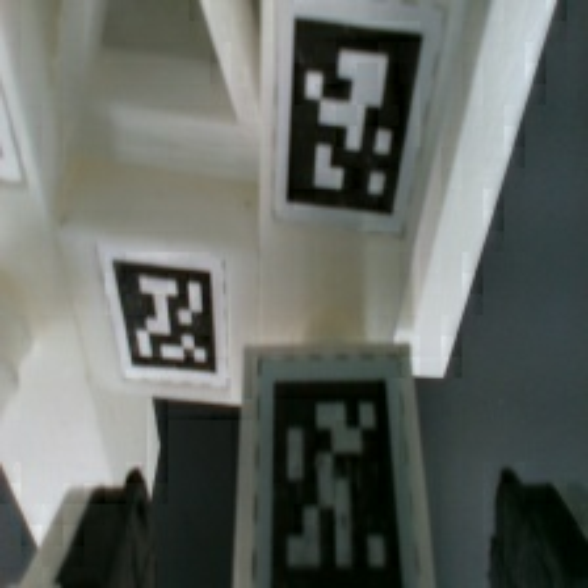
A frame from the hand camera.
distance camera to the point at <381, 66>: 6.7 cm
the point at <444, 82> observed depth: 6.8 cm
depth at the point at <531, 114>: 18.2 cm
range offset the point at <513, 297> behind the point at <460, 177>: 6.6 cm
